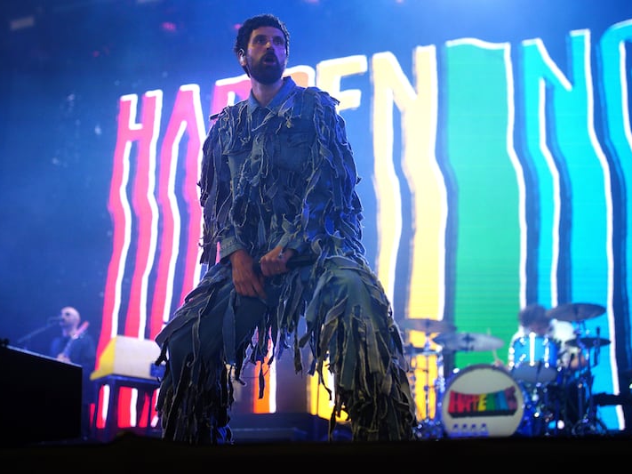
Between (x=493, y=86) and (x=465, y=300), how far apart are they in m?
1.98

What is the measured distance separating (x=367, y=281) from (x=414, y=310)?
4.22 metres

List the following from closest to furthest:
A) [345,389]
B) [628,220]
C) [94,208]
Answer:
[345,389], [628,220], [94,208]

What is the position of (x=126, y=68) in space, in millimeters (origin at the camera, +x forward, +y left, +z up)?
(7311, 1991, 1776)

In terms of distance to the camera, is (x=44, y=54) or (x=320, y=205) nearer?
(x=320, y=205)

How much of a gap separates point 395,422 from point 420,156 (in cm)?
472

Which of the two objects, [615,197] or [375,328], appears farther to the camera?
[615,197]

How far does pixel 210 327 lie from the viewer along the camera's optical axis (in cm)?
213

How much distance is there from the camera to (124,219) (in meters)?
6.93

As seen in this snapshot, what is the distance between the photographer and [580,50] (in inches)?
249

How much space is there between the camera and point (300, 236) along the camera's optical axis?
7.05ft

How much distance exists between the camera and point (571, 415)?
18.2ft

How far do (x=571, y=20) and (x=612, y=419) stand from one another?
3522 mm

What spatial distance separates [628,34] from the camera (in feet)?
20.5

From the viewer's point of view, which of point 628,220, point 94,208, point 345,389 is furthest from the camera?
point 94,208

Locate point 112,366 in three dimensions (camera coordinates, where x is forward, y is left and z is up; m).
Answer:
(5.96, 1.74, -1.11)

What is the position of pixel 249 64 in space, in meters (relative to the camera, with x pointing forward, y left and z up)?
(2.45, 0.23, 0.61)

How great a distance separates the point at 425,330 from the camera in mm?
5876

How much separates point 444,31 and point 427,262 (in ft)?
7.22

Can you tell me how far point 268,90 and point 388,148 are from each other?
13.5 ft

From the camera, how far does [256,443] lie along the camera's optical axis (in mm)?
928

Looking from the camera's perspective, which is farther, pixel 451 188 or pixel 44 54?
pixel 44 54

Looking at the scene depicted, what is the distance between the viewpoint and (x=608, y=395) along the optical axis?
18.0 ft
